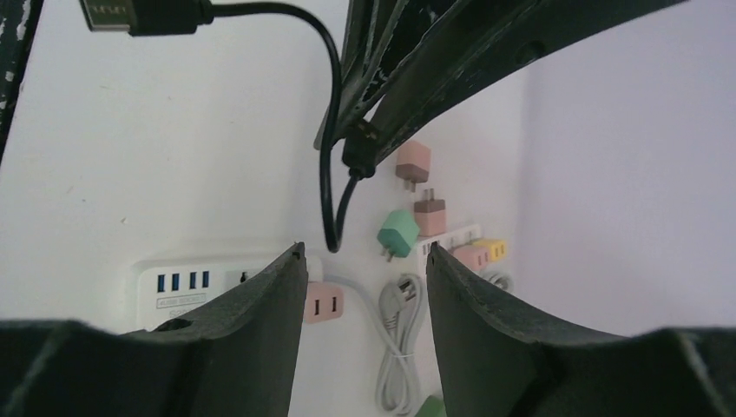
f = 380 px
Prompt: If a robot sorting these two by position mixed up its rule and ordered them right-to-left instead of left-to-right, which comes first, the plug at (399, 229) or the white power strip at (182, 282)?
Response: the plug

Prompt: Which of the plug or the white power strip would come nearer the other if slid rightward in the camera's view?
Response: the white power strip

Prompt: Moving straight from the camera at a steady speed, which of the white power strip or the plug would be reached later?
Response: the plug

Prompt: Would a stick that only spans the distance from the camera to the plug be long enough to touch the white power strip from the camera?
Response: yes

